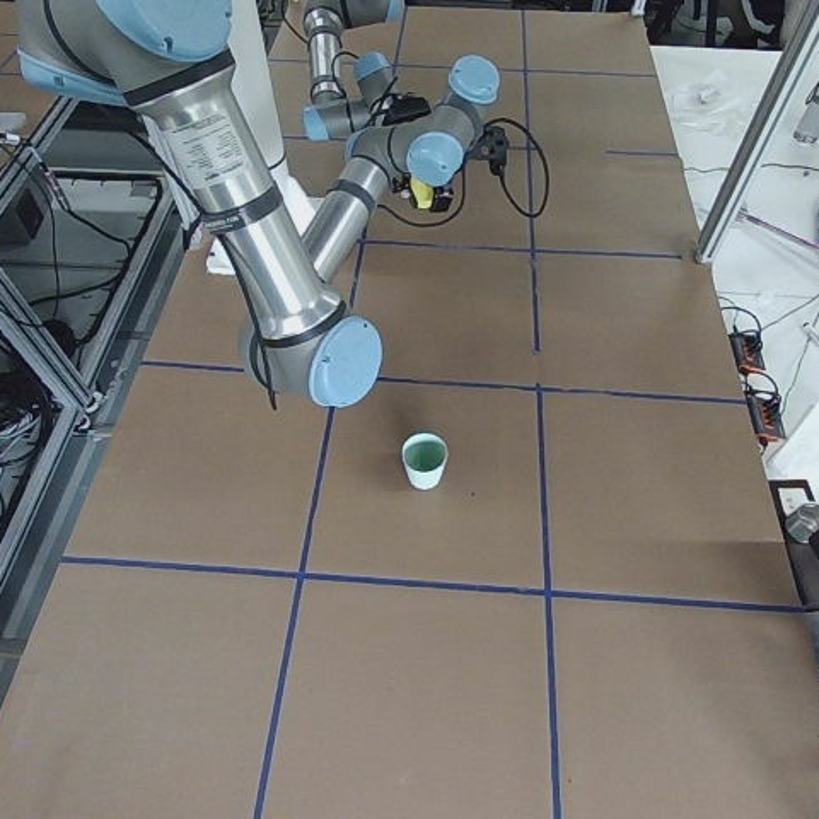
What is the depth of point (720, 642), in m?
0.962
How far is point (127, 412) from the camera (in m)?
1.206
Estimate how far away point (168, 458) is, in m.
1.149
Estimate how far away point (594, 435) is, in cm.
117.9
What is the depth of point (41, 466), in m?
1.951
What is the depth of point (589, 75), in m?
1.924
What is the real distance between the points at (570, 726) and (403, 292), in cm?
88.9
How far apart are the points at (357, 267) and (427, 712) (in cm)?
93.2
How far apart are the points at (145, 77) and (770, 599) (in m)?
1.098
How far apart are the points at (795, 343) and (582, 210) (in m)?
0.582
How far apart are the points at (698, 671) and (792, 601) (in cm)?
20.4
